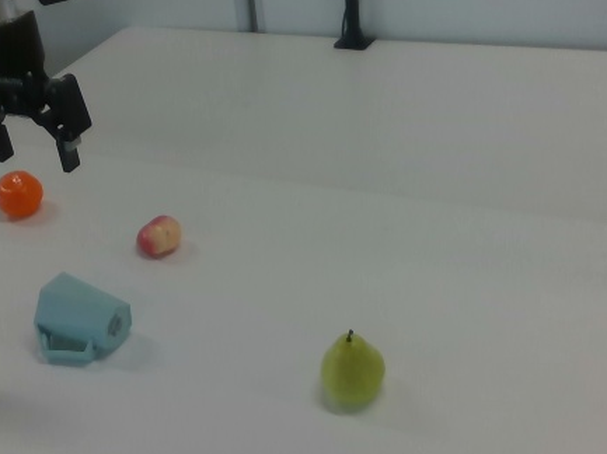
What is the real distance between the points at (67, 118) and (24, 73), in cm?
6.1
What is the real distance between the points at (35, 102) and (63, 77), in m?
0.042
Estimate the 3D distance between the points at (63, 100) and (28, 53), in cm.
5.6
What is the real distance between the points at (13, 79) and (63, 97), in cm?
6.0
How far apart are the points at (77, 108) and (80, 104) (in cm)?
0.6
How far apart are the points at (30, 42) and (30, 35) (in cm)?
0.7
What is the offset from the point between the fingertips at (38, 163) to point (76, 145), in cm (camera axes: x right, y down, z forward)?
4.8, -1.7, -3.7
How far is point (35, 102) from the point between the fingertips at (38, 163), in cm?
8.5
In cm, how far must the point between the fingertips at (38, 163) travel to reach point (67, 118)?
9.7
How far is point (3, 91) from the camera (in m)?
0.868
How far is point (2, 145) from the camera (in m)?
0.928
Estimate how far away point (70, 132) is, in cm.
85.1
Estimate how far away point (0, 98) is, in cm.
86.8
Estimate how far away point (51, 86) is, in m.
0.831
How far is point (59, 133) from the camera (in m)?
0.861
